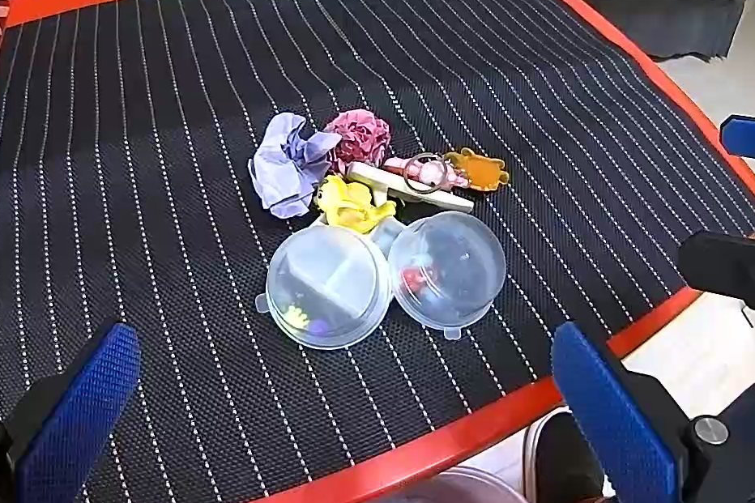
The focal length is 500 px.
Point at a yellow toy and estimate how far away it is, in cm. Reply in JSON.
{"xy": [352, 201], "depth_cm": 25.7}
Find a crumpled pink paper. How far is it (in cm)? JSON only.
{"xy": [359, 136], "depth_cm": 28.5}
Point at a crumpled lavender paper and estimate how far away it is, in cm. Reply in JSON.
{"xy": [287, 160], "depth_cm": 25.0}
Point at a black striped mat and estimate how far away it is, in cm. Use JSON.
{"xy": [178, 141], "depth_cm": 30.7}
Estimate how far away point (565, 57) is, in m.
0.421
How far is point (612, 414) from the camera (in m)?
0.078
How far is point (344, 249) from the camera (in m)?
0.253
